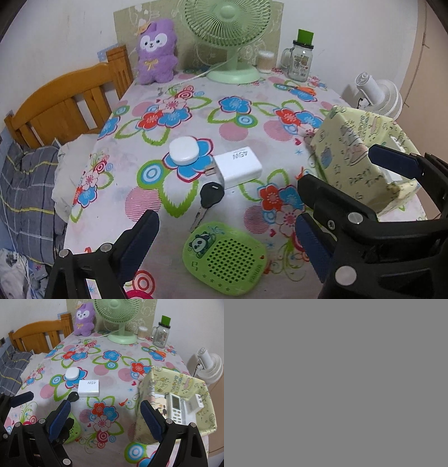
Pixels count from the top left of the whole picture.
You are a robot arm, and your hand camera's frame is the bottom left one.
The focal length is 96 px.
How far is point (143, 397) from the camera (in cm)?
19.2
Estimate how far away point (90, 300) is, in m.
0.468
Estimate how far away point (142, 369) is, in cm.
33.5
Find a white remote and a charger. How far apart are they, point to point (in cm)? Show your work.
White remote: pixel (175, 408), depth ≈ 18.4 cm
Charger: pixel (88, 388), depth ≈ 24.5 cm
Gap across the image ≈ 22.6 cm
Depth gap = 24.5 - 18.4 = 6.1 cm
Total distance = √(gap across the image² + depth gap²) = √(22.6² + 6.1²) = 23.4 cm
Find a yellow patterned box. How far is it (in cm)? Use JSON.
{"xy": [176, 380], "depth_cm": 19.3}
